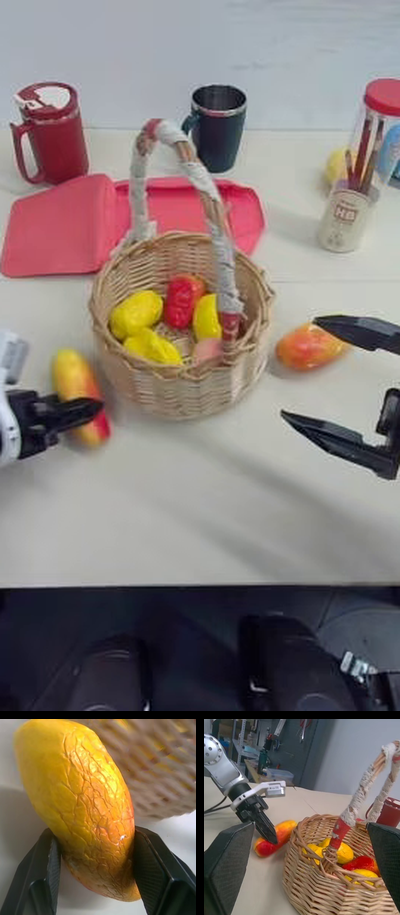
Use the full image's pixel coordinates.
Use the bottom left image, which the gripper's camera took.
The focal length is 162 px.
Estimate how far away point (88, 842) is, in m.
0.07
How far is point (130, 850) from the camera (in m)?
0.07
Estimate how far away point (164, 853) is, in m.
0.06
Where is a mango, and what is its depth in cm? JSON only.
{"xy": [79, 804], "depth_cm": 6.3}
